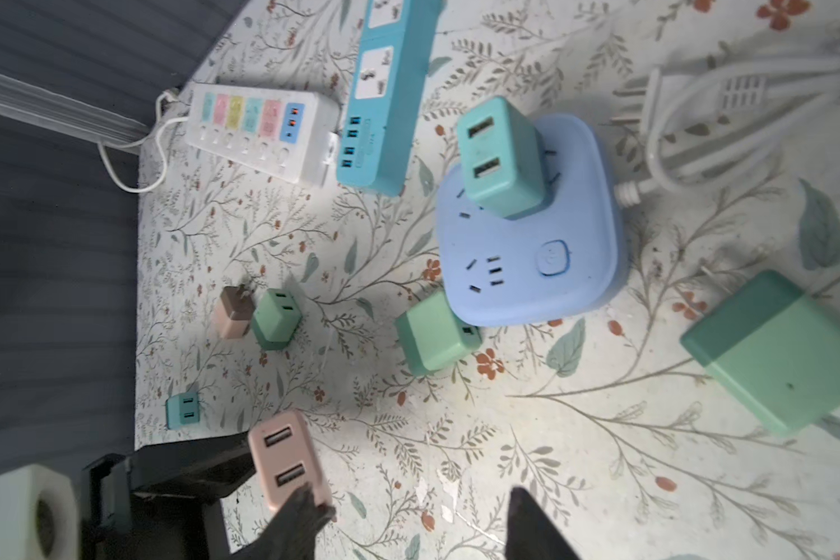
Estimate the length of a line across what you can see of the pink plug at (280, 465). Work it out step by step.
Real size ≈ 2.6 cm
Endpoints: (257, 472), (316, 455)
Apparent size = √((316 - 257)² + (472 - 455)²) = 61 px
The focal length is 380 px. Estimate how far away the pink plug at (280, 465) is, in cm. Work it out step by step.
Distance from the camera = focal length · real size / apparent size = 380 · 2.6 / 61 = 16.2 cm
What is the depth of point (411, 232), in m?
0.291
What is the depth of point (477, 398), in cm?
24.6
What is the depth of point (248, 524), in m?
0.418
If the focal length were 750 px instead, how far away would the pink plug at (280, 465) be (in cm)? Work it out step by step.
Distance from the camera = focal length · real size / apparent size = 750 · 2.6 / 61 = 32.0 cm
